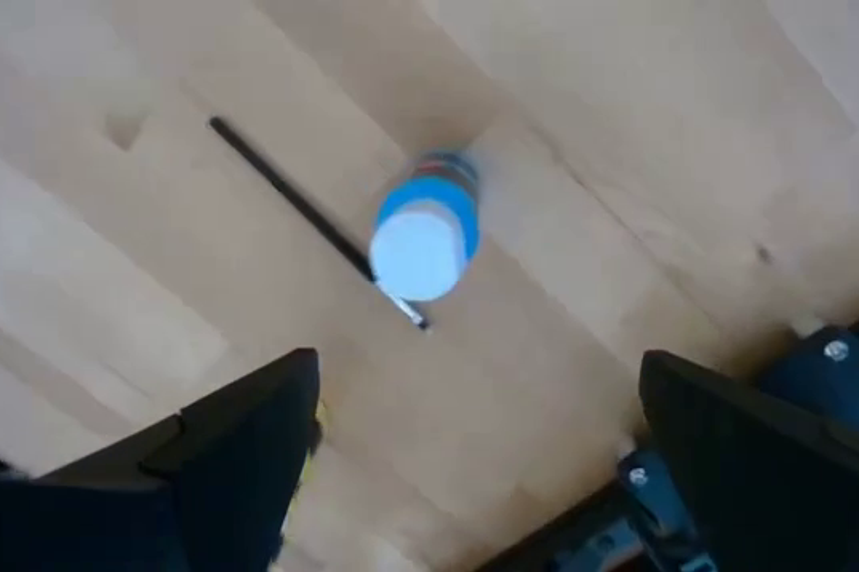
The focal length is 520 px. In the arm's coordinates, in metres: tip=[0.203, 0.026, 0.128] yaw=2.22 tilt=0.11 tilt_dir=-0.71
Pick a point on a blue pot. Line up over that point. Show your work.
Blue pot: at (424, 237)
Going straight down, the gripper lands at: (493, 209)
Gap right in the image ≈ -0.019 m
Gap up in the image ≈ 0.016 m (measured parallel to the ground, though from here the point appears below the landing spot)
Image right, in the arm's axes = (cos(yaw), sin(yaw)) = (cos(2.22), sin(2.22)) = (-0.605, 0.797)
Image up, in the arm's axes = (-sin(yaw), cos(yaw)) = (-0.797, -0.605)
Move = gap right × image right + gap up × image up = -0.019 × (-0.605, 0.797) + 0.016 × (-0.797, -0.605) = (-0.001, -0.025) m
New position = tip + move = (0.203, 0.026) + (-0.001, -0.025) = (0.202, 0.001) m
Length of the move = √((-0.001)² + (-0.025)²) = 0.025 m
Already lined up (within 0.02 m)? 0.025 ≥ 0.02, so no
